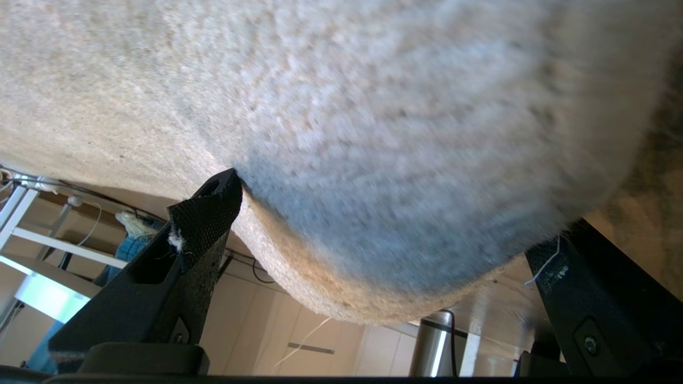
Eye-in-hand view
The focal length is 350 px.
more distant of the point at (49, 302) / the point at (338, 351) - the point at (338, 351)
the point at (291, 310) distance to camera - 2.57 metres
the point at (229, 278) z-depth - 2.22 metres
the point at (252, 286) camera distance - 2.35 metres
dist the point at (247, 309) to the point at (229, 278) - 0.26 metres
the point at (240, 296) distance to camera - 2.29 metres
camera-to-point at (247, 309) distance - 2.32 metres
